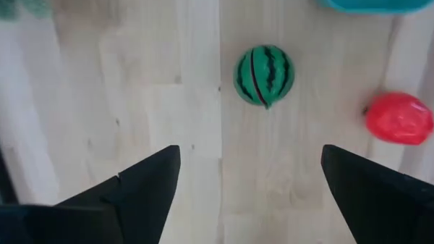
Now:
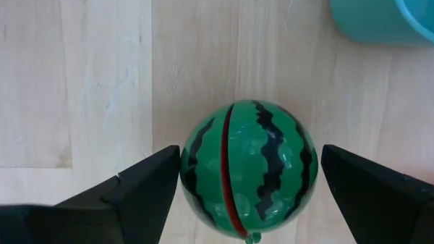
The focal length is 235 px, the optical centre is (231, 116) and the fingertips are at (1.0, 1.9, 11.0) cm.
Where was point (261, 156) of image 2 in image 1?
[266, 67]
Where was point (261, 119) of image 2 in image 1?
[266, 53]
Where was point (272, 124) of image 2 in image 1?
[271, 54]
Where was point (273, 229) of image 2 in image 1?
[278, 100]
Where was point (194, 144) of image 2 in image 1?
[239, 66]
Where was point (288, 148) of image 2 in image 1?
[277, 63]
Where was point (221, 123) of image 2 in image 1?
[249, 56]
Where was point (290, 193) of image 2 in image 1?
[280, 81]
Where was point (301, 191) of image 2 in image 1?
[285, 80]
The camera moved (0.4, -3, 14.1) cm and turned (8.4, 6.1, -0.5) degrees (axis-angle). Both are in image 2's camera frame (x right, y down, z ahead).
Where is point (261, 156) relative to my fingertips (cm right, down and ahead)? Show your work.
In image 1: (266, 67)
Lens distortion: small
Corrected for the turn = (266, 67) rotated by (-8.4, -6.1, 0.5) degrees = (241, 103)
Disparity in y = 103 - 156 = -53 px
Pixels from centre = 103 - 116 = -13 px
Depth = (focal length * move down - pixels from centre * move ahead) / disparity = (235 * (-3) - (-13) * 14.1) / (-53) = (-705 - (-183.3)) / (-53) = -521.7 / (-53) = 9.8 cm
Right of the camera = (x - centre x) * depth / focal length = (261 - 231) * 9.8 / 235 = 1.3 cm
Down from the camera = (y - centre y) * depth / focal length = (156 - 116) * 9.8 / 235 = 1.7 cm
Offset = (right, down, depth) - fingertips = (1.3, 1.7, 9.8) - (1.0, 1.9, 11.0) = (0.3, -0.2, -1.2) cm
Is that point where the fingertips would close? yes
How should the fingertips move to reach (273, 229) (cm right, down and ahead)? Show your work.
In image 1: (278, 100)
Lens distortion: small
Corrected for the turn = (278, 100) rotated by (-8.4, -6.1, 0.5) degrees = (252, 135)
Disparity in y = 135 - 229 = -94 px
Pixels from centre = 135 - 116 = 19 px
Depth = (focal length * move down - pixels from centre * move ahead) / disparity = (235 * (-3) - 19 * 14.1) / (-94) = (-705 - 267.9) / (-94) = -972.9 / (-94) = 10.3 cm
Right of the camera = (x - centre x) * depth / focal length = (273 - 231) * 10.3 / 235 = 1.8 cm
Down from the camera = (y - centre y) * depth / focal length = (229 - 116) * 10.3 / 235 = 5.0 cm
Offset = (right, down, depth) - fingertips = (1.8, 5.0, 10.3) - (1.0, 1.9, 11.0) = (0.8, 3.1, -0.7) cm
Is that point where the fingertips would close? no
